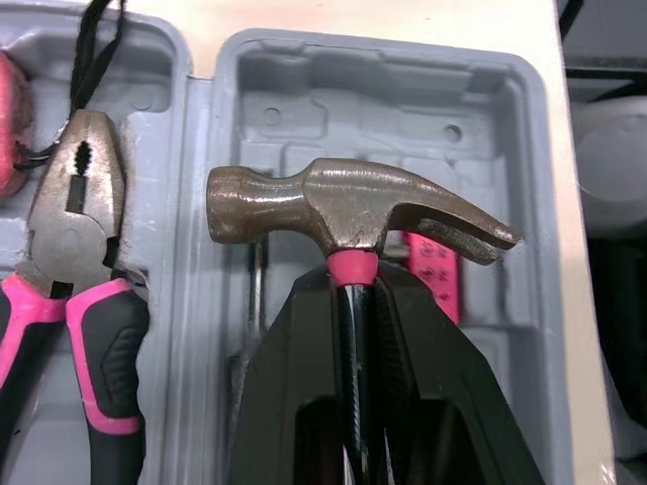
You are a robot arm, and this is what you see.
Identify the one closer to the camera: the point at <163, 454> or the hammer at <345, 206>.
the hammer at <345, 206>
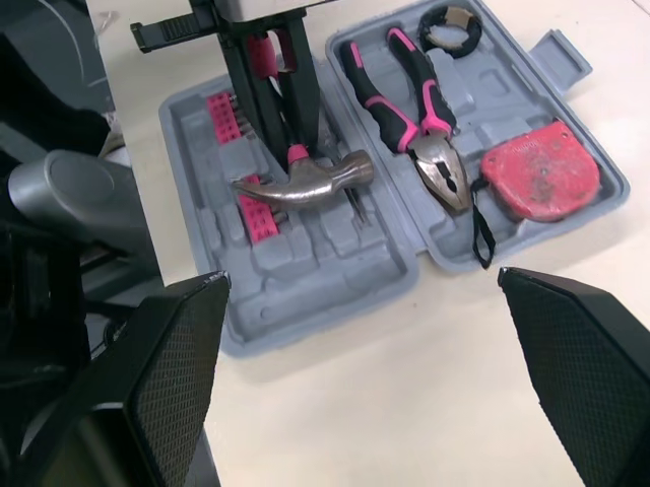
Identify the one closer to the camera: the open tool case at <316, 293> or the point at <566, 432>.
the point at <566, 432>
